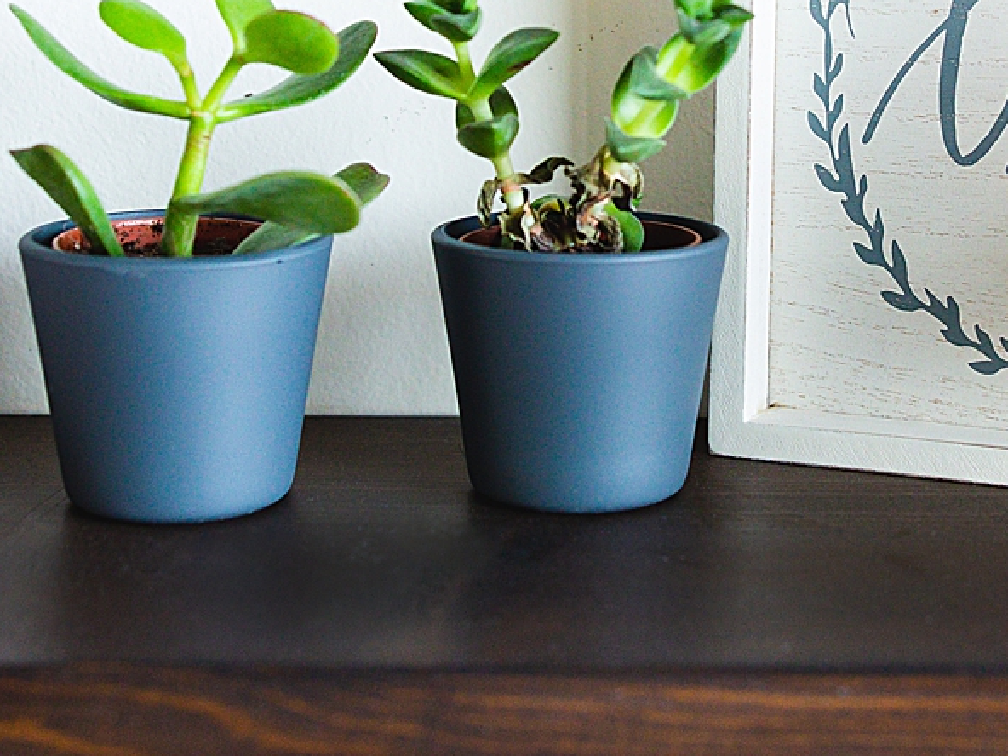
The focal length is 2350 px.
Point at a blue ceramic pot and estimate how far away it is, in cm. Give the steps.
Position in the image: (174, 368)
Edge pixels: (116, 215), (234, 515)
Span in the image = sqrt((234 - 116)^2 + (515 - 215)^2) = 322 px
Physical span: about 8.2 cm
Distance from the camera = focal length * physical span / span in the image = 2350 * 8.2 / 322 = 59.8 cm
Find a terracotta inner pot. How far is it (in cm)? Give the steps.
Position in the image: (649, 239)
Edge pixels: (458, 240), (704, 235)
Span in the image = sqrt((704 - 458)^2 + (240 - 235)^2) = 246 px
Physical span: about 6.7 cm
Distance from the camera = focal length * physical span / span in the image = 2350 * 6.7 / 246 = 64.0 cm
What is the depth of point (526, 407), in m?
0.610
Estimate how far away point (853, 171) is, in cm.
66.2
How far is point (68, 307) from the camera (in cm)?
59.4
